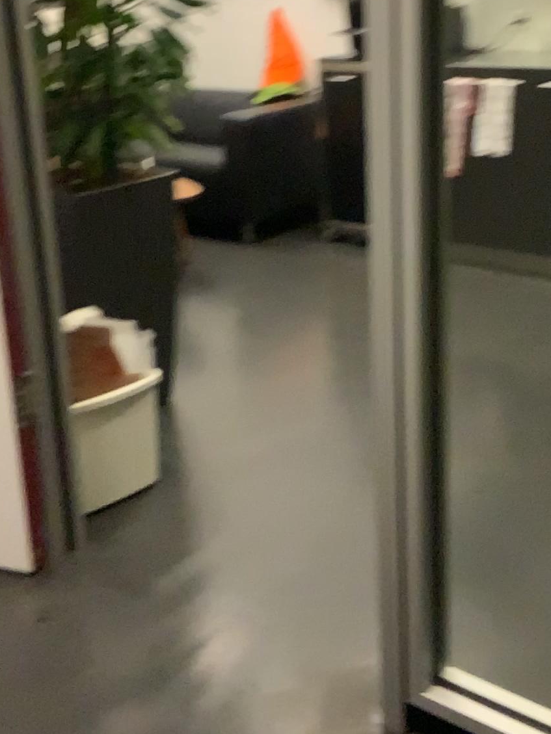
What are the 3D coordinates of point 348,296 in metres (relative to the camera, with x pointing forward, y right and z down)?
(4.27, 0.30, -0.29)

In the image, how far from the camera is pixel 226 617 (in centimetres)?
229

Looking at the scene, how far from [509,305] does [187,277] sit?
54.9 inches

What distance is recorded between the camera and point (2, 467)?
94.8 inches

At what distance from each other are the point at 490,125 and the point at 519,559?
243cm

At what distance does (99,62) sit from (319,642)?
67.0 inches

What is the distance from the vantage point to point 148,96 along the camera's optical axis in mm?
2974

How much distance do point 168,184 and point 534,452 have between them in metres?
1.33

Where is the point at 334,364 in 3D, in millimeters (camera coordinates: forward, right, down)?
(3631, 203, -9)

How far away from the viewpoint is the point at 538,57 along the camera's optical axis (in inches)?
185

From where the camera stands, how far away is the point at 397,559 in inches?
70.7

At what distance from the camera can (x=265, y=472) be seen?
2.92m

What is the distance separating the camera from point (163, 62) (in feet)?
9.73

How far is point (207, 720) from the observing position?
2.00 metres

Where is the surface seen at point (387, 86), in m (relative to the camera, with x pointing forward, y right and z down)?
(1.52, 0.17, -0.42)

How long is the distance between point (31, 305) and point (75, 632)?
71cm

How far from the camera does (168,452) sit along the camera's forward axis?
305 cm
